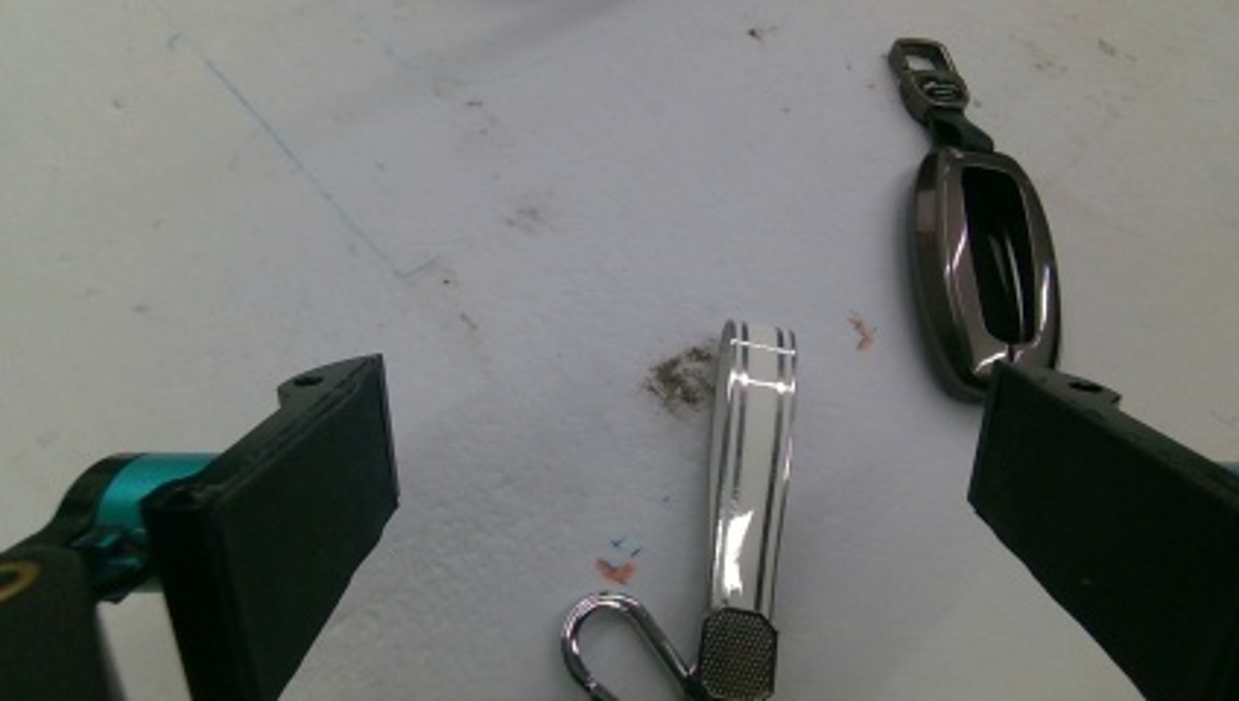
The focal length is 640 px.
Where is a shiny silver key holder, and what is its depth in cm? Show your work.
Position in the image: (983, 249)
Edge pixels: (912, 222), (1040, 208)
Size in pixels = sqrt((1040 - 912)**2 + (222 - 208)**2) = 129 px
Real size ~ 3.9 cm
Depth = focal length * real size / size in pixels = 640 * 3.9 / 129 = 19.3 cm
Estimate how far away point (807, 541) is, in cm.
15.6
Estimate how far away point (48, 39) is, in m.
0.228
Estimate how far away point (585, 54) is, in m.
0.238
